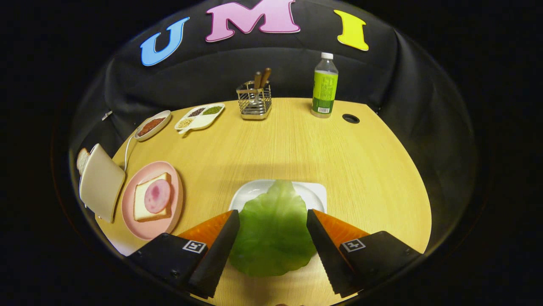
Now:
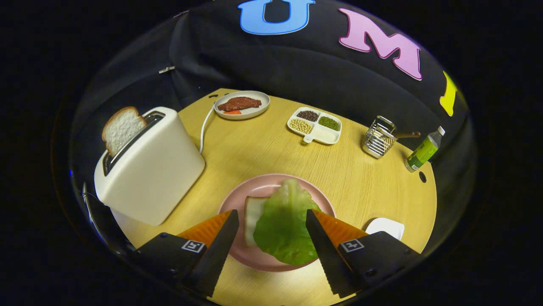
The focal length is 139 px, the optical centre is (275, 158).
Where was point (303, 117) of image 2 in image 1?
[192, 115]
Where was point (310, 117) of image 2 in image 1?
[197, 113]
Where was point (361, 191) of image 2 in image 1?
[229, 157]
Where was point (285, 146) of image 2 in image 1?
[170, 144]
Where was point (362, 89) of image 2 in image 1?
[241, 68]
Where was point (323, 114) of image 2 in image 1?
[210, 106]
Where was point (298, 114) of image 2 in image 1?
[188, 116]
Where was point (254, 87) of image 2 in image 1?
[167, 108]
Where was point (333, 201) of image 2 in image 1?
[194, 174]
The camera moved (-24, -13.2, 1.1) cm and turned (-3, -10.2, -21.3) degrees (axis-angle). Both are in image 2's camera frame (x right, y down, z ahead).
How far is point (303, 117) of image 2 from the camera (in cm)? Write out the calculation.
In image 1: (192, 115)
Lens distortion: too large to triangulate
Depth ≈ 44.5 cm
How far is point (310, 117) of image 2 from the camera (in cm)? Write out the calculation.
In image 1: (197, 113)
Lens distortion: too large to triangulate
Depth ≈ 44.2 cm
